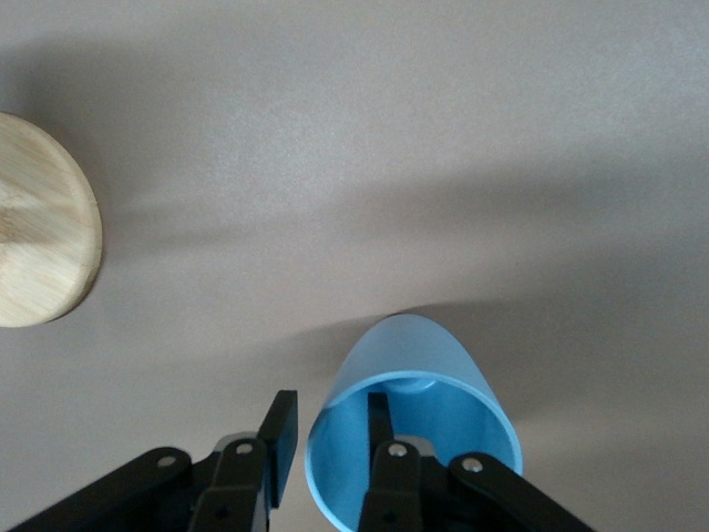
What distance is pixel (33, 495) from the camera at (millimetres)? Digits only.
308
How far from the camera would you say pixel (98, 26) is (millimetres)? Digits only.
233
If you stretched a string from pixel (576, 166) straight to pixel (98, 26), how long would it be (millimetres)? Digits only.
270
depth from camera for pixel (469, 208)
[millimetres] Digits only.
235
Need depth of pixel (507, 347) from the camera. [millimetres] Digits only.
250
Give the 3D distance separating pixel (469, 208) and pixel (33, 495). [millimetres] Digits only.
362
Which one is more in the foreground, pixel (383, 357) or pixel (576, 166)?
pixel (383, 357)
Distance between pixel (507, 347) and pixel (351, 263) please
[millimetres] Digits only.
104
